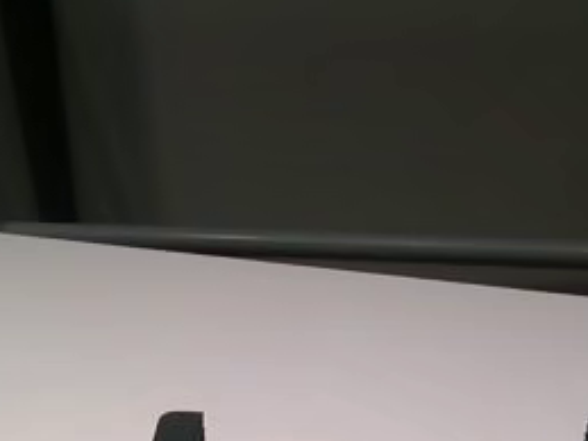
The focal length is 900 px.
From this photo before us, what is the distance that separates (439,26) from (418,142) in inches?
4.59

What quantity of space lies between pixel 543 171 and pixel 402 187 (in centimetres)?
14.5

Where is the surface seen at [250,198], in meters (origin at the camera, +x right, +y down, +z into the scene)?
(-0.046, -0.021, 0.984)

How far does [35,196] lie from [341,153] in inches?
14.13

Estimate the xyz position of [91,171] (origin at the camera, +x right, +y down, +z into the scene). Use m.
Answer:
(-0.223, -0.052, 1.016)

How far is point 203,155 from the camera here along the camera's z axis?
3.189ft

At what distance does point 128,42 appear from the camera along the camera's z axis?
939 millimetres

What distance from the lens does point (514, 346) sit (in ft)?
1.314

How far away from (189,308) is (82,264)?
3.11 inches

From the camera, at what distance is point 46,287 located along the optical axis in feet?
1.532

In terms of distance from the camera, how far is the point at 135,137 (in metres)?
0.981

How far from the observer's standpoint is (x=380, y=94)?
0.910 m

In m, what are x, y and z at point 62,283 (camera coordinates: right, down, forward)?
(-0.120, 0.033, 0.472)

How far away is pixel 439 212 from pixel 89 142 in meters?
0.386

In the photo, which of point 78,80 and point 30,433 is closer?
point 30,433

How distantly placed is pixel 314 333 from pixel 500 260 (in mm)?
393

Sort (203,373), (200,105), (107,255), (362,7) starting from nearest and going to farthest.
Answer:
(203,373) < (107,255) < (362,7) < (200,105)

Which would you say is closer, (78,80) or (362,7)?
(362,7)

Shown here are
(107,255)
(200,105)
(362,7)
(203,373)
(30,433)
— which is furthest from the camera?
(200,105)

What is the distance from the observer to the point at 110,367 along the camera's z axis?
0.397m

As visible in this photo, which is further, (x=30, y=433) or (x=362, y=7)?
(x=362, y=7)

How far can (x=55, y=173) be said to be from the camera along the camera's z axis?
103.7 centimetres

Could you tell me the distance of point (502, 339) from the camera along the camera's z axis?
0.407 metres
